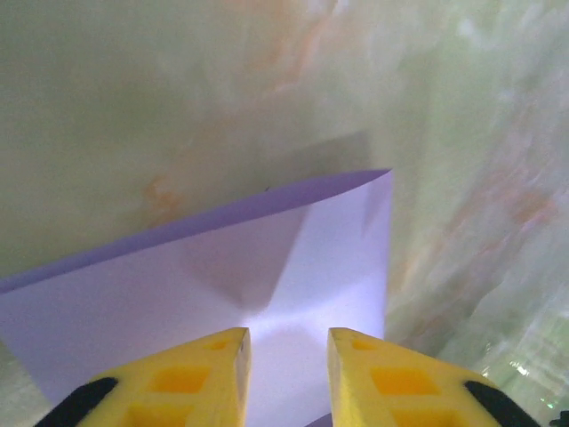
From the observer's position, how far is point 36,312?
73 millimetres

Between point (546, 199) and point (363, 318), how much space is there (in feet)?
0.406

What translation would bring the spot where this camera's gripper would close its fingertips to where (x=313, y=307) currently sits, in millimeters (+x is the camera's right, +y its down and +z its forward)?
(8, 0, 16)

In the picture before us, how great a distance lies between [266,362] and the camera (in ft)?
0.363

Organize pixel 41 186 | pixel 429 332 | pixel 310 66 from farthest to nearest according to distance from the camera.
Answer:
1. pixel 429 332
2. pixel 310 66
3. pixel 41 186

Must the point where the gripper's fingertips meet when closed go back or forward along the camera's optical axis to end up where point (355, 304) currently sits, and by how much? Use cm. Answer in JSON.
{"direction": "forward", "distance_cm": 2.5}

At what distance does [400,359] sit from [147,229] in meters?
0.062

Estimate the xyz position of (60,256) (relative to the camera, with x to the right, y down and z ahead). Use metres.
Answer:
(-0.047, 0.009, 0.073)

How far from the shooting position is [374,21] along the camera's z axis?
0.304 feet

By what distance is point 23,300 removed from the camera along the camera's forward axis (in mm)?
71

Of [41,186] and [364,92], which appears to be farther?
[364,92]

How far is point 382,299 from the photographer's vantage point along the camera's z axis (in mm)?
130

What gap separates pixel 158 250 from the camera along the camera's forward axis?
0.263ft

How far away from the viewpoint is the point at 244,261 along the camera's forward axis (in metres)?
0.092

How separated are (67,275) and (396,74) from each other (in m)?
0.100

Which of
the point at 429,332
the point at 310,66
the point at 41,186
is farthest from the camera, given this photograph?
the point at 429,332

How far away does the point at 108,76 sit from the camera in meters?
0.067

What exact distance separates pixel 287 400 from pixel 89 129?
0.107 metres

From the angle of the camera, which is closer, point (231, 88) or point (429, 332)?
point (231, 88)

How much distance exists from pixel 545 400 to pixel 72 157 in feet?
1.233

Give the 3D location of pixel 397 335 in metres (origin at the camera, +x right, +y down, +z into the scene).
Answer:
(0.048, 0.052, 0.147)

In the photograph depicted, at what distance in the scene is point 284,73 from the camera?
0.279ft

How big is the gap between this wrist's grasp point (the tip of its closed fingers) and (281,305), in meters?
0.009

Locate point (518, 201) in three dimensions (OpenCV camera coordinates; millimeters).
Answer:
(109, -5, 161)

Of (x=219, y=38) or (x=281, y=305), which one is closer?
(x=219, y=38)

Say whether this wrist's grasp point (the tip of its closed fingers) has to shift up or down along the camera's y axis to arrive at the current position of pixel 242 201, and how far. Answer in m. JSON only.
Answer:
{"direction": "up", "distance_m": 0.033}
